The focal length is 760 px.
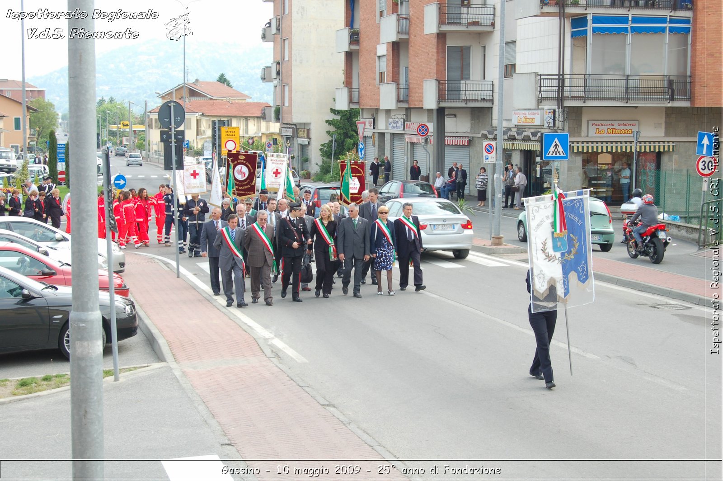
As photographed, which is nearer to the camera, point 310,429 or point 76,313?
point 76,313

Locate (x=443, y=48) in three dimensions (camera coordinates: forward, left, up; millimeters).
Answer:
(40125, -4305, 10093)

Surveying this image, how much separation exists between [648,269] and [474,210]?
53.1ft

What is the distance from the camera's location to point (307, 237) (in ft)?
49.1

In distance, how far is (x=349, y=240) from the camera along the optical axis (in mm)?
14938

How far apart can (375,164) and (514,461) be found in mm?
37338

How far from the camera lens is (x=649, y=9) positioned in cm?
3083

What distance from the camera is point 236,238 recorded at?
14.1m

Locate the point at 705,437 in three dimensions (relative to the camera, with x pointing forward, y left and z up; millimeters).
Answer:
(7164, -3225, -1849)

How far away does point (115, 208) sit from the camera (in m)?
24.7

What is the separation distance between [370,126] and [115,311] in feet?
134

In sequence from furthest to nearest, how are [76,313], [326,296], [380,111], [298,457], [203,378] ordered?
[380,111] > [326,296] > [203,378] > [298,457] > [76,313]

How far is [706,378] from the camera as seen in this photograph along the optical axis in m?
9.12

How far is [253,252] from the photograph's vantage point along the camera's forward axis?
46.2ft

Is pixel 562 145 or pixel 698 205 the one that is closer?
pixel 562 145

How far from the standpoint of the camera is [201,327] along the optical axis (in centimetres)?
1220

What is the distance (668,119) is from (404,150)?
1811cm

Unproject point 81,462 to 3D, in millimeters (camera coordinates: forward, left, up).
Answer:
(5012, 1838, -1453)

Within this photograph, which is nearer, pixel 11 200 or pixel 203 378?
pixel 203 378

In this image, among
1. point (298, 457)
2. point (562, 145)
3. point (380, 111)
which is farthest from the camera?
point (380, 111)

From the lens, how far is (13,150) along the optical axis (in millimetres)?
78188

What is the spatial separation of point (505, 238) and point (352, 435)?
18.0m

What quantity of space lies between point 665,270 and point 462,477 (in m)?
13.0
